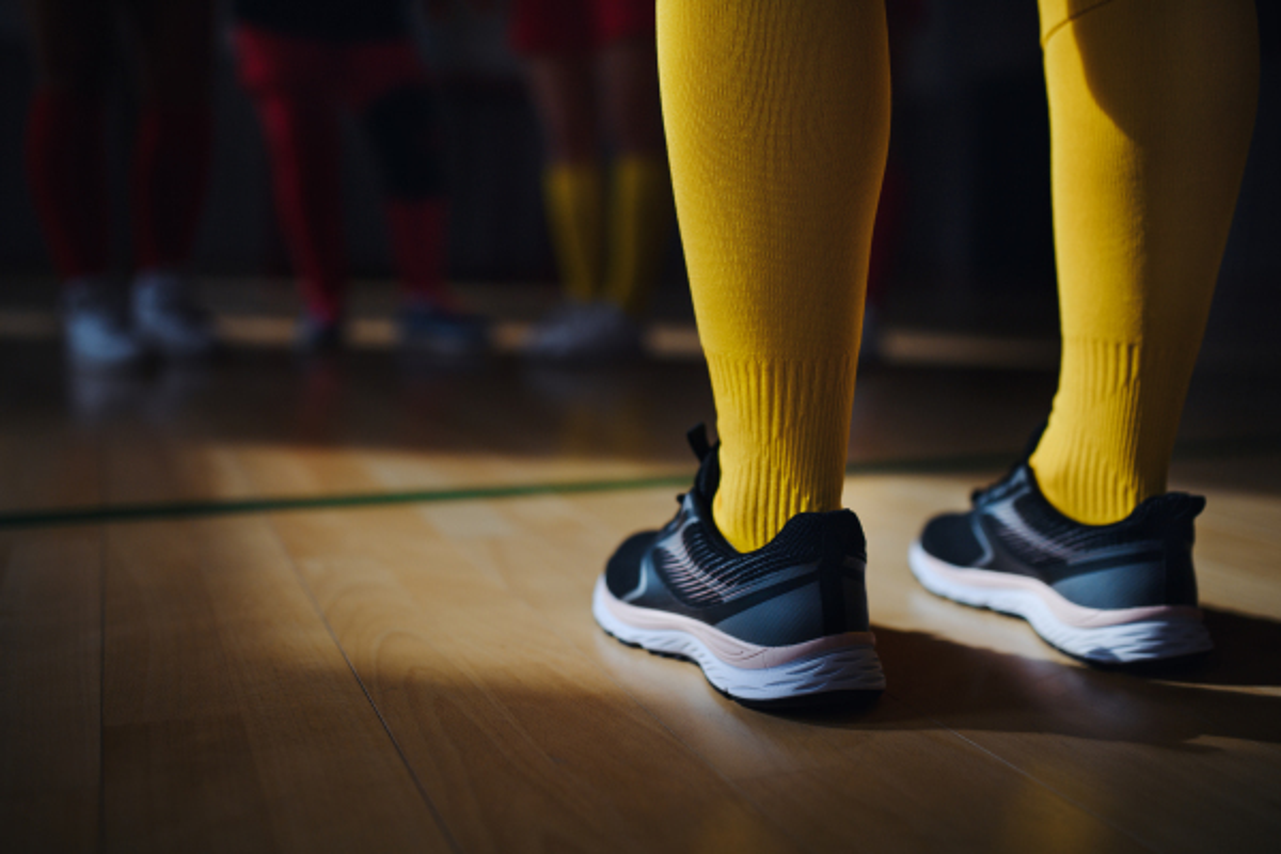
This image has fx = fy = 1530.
**Which is nearer to us in this shot, the black sneaker seen at 1072,571 or the knee-high sock seen at 308,195?**
the black sneaker

**Can you measure the knee-high sock seen at 308,195 to point 1256,688?**
1.80 m

**Which of point 1130,37 and the white shoe in background seen at 99,327 is at the greater distance from the camera?**
the white shoe in background seen at 99,327

